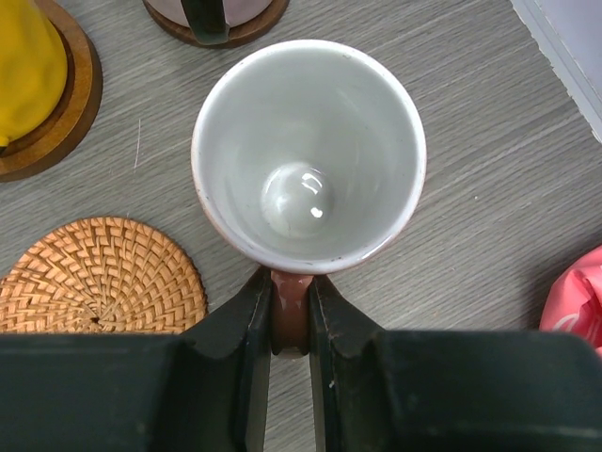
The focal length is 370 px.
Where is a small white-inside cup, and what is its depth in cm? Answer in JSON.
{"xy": [310, 148], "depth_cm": 14.8}
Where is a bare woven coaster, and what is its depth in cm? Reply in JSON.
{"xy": [101, 275], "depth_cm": 18.7}
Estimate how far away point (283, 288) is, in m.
0.116
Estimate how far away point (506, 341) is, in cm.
3.4
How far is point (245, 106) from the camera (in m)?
0.120
